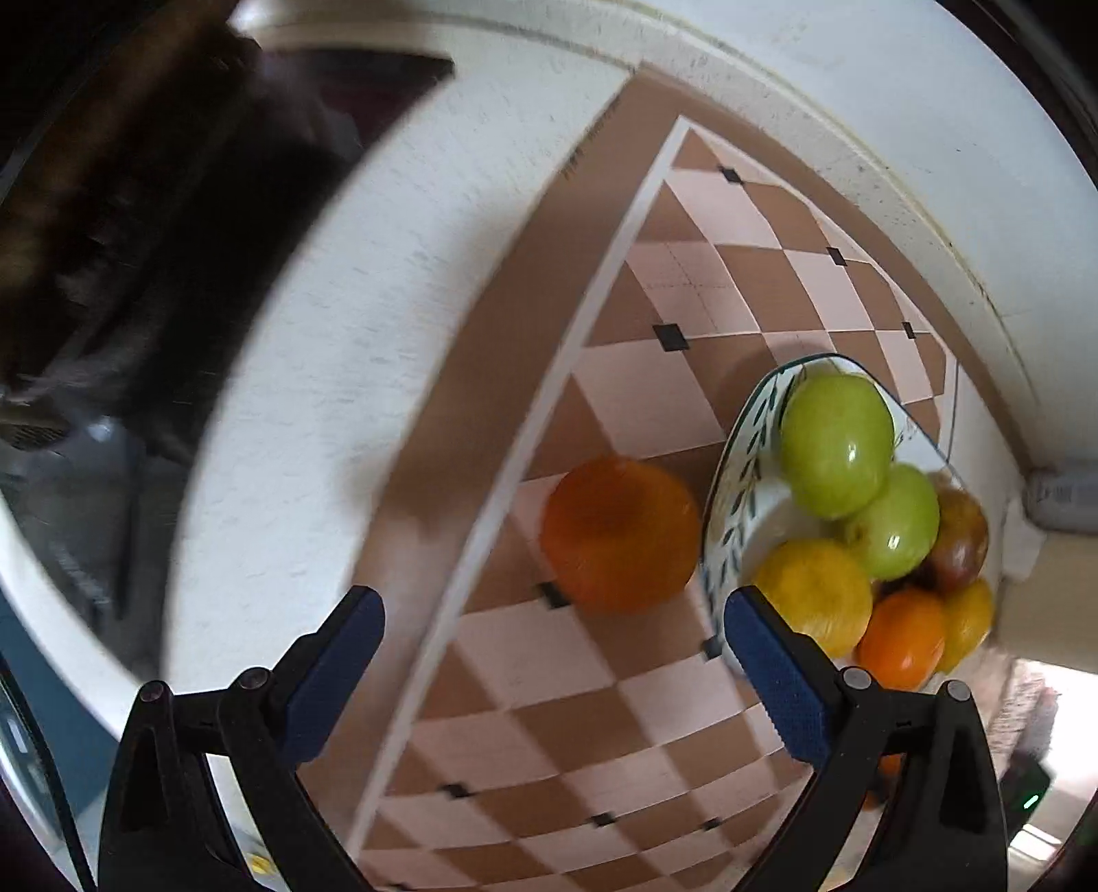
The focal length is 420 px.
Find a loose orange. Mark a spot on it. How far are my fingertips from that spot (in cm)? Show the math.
Where the fingertips would meet: at (550, 574), depth ≈ 13.1 cm
Loose orange: at (619, 534), depth ≈ 11.9 cm
Forward = object depth - fingertip depth = 11.9 - 13.1 = -1.2 cm
Right of the fingertips ≈ 2.0 cm
Down from the fingertips ≈ -1.5 cm
Distance = √(forward² + right² + down²) = √((-1.2)² + 2.0² + (-1.5)²) = 2.8 cm
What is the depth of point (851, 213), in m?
0.197
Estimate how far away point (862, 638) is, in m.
0.176
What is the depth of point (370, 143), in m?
0.152
